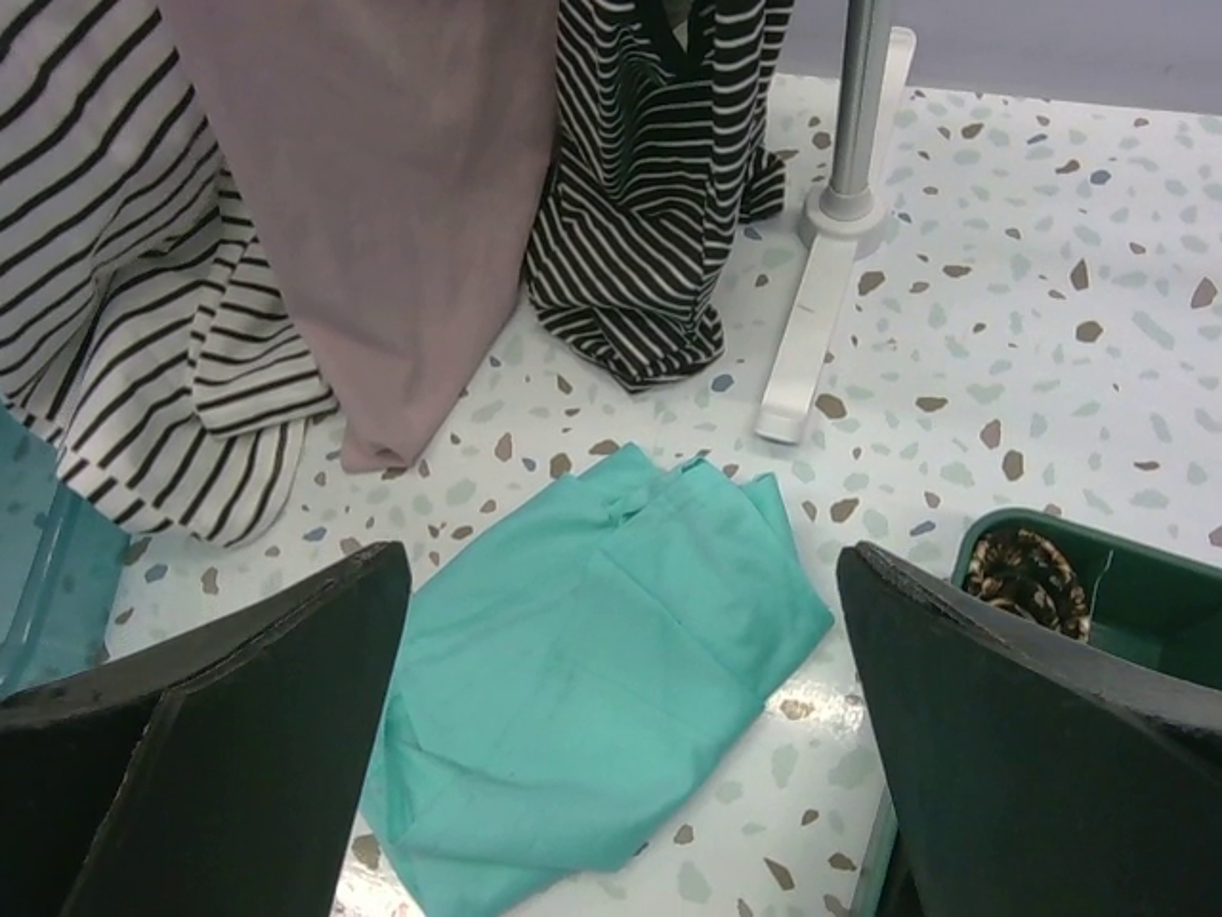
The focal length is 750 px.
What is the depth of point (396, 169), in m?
0.419
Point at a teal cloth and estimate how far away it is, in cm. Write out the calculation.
Position in the image: (592, 654)
Edges: (390, 859), (771, 478)
Span in pixels = sqrt((771 - 390)**2 + (859 - 478)**2) = 539 px
Actual span ~ 27.7 cm
Distance = focal length * actual span / span in pixels = 750 * 27.7 / 539 = 38.5 cm
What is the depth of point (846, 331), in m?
0.500
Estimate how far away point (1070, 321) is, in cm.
48.4
